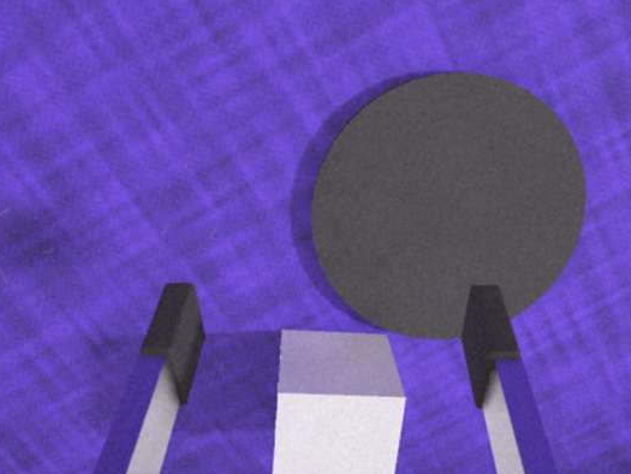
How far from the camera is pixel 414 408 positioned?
8.30 inches

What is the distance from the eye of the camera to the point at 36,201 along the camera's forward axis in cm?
18.0

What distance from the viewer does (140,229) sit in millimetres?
184

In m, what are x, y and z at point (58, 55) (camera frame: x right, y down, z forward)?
(-0.075, -0.053, 0.166)

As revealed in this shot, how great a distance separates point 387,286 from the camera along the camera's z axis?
0.621 ft

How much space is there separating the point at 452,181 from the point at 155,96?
0.096 meters

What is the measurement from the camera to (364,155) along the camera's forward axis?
174 millimetres

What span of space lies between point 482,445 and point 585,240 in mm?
90

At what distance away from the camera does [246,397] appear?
8.14 inches

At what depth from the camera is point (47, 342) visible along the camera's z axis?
19.7 centimetres

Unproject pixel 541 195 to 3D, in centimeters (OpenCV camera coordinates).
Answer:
(7.4, -1.4, 18.0)

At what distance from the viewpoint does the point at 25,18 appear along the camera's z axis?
162mm
